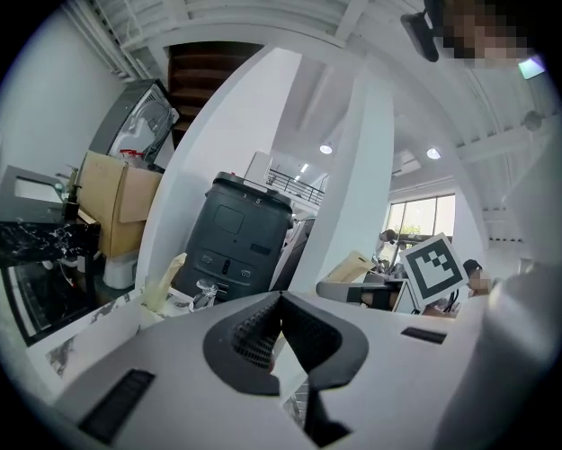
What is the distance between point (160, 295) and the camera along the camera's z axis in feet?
0.95

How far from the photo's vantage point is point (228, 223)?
0.70 m

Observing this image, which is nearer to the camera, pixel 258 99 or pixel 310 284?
pixel 310 284

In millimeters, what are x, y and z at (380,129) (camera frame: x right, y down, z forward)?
(500, -477, 504)

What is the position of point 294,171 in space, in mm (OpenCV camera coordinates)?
(650, -2564, 6212)

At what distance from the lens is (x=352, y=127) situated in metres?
0.58

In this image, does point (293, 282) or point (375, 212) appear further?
point (293, 282)

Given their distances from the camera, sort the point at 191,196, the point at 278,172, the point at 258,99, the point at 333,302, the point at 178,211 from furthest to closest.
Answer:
the point at 278,172
the point at 258,99
the point at 191,196
the point at 178,211
the point at 333,302

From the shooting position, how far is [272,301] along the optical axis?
8.9 cm

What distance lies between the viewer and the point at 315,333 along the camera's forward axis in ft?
0.21

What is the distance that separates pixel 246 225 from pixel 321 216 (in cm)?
39.3

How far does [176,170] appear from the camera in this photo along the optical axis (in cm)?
58.4

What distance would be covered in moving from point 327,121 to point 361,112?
514.7cm

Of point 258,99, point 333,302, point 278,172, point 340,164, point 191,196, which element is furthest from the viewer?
point 278,172

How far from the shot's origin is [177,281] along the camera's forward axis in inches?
26.92

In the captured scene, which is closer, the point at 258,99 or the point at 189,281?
the point at 189,281

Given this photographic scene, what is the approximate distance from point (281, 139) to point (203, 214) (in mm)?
5651

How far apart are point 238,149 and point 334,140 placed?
5.28m

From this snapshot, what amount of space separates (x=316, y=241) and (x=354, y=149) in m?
0.44

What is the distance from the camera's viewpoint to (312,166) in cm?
569.9

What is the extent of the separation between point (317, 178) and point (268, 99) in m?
5.36

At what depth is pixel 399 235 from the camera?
16.339ft

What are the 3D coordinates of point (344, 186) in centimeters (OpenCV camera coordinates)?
(25.3, -15.1, 49.8)
